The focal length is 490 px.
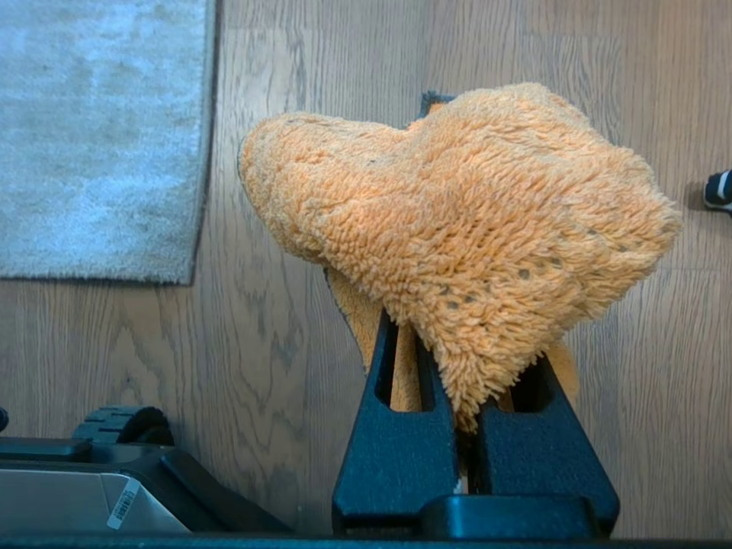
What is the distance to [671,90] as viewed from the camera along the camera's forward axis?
596mm

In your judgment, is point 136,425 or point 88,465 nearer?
point 88,465

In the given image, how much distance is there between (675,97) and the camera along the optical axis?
1.954ft

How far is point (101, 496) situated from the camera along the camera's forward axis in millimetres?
379

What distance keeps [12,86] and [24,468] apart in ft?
1.733

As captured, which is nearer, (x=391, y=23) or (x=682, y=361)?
(x=682, y=361)

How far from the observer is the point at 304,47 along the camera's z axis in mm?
642

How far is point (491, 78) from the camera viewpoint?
2.025 ft

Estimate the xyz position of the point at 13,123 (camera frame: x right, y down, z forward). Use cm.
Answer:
(-46.2, -19.8, 66.9)

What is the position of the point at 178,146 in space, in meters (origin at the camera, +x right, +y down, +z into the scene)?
(-0.244, -0.166, 0.646)

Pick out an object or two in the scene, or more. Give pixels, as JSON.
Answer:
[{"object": "orange fluffy cloth", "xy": [467, 206]}]

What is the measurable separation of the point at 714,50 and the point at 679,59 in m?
0.049

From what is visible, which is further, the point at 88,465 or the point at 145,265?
the point at 145,265

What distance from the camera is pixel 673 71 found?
59.8 centimetres

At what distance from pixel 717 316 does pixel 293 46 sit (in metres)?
0.645

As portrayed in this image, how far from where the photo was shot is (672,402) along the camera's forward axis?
0.574 metres

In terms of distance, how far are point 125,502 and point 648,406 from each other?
56.9 cm

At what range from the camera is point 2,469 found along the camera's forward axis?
38.9 cm
